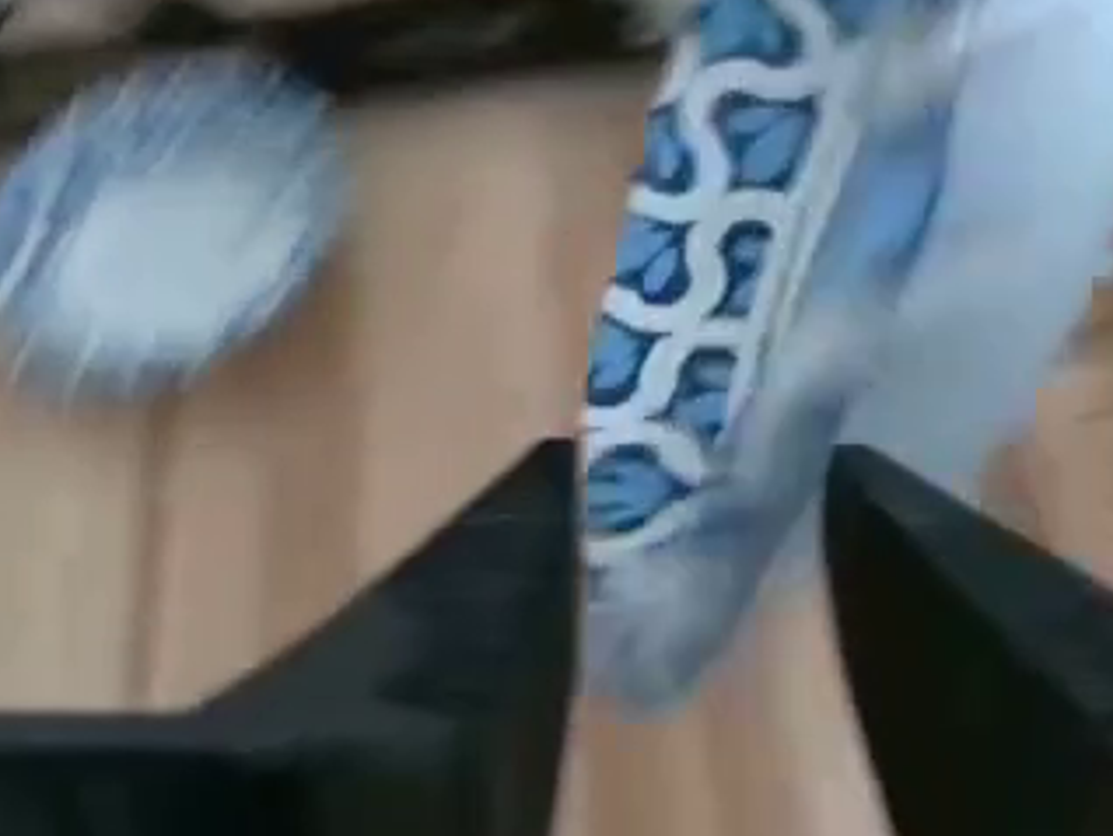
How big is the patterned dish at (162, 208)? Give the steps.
Actual span ≈ 19.8 cm
Opposite edges: (14, 370), (298, 86)
Apparent span = √((298 − 14)² + (370 − 86)²) = 402 px
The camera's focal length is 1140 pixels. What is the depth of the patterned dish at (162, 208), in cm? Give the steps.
Depth = focal length × actual span / apparent span = 1140 × 19.8 / 402 = 56.1 cm
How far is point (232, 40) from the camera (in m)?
0.614
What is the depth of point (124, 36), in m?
0.617
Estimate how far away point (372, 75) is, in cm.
61.4
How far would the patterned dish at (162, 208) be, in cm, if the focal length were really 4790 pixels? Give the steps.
Depth = focal length × actual span / apparent span = 4790 × 19.8 / 402 = 235.9 cm
